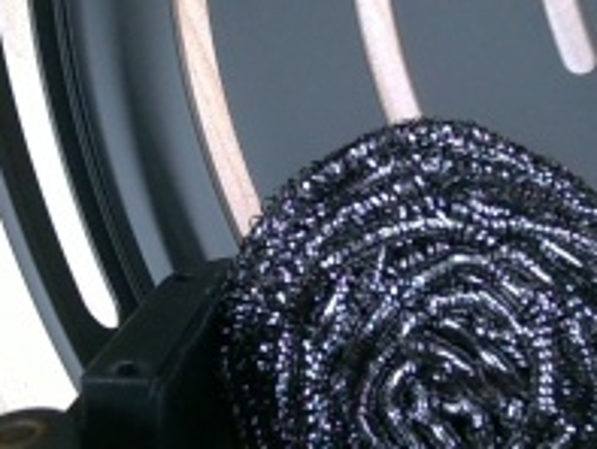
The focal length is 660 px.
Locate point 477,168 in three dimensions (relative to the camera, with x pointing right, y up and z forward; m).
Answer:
(0.021, 0.006, 0.075)

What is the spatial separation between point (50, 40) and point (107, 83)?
0.054ft

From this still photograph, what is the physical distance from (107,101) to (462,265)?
10.5 cm

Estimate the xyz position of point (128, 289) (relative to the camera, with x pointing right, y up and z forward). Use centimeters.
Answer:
(-3.7, -1.5, 14.9)

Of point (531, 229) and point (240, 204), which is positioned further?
point (240, 204)

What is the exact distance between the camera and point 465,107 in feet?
0.463

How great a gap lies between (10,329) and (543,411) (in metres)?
0.126

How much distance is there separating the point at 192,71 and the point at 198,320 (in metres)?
0.086

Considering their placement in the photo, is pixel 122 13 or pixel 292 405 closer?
pixel 292 405

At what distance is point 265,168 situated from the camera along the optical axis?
14.7 centimetres

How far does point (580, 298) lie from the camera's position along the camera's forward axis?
0.071 meters

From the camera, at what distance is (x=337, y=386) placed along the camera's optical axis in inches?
2.87

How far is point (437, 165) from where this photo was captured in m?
0.075

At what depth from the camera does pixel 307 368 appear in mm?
74

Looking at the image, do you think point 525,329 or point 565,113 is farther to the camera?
point 565,113

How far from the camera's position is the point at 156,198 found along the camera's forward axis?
149mm

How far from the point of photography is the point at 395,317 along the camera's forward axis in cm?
7.2
